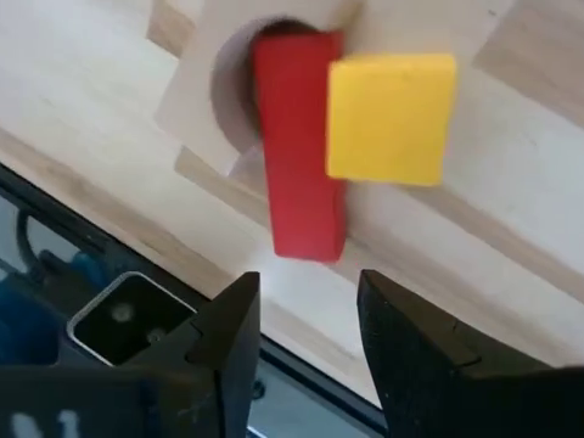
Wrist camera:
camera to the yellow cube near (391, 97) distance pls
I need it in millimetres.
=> The yellow cube near (391, 97) sits about 94 millimetres away.
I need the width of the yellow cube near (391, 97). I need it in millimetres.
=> 29 millimetres
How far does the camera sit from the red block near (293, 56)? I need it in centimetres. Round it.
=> About 10 centimetres from the camera.
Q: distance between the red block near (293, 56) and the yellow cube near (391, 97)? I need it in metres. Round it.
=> They're about 0.03 metres apart.
